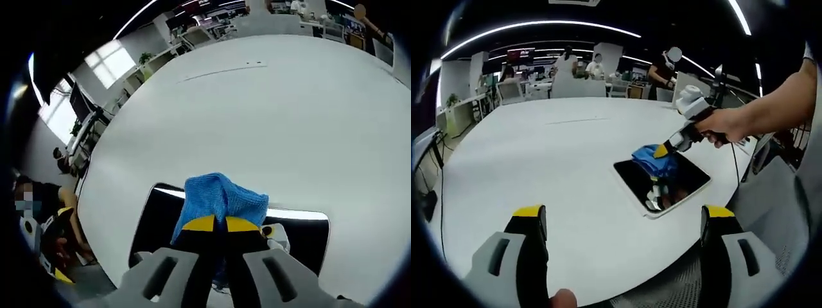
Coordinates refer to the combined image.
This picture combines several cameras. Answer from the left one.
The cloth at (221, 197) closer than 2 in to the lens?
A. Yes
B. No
B.
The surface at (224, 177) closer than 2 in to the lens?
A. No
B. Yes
A.
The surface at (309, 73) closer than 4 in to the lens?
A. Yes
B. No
B.
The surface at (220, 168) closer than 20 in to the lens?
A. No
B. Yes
B.
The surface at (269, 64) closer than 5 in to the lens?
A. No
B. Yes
A.
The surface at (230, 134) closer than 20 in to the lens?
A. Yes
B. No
A.
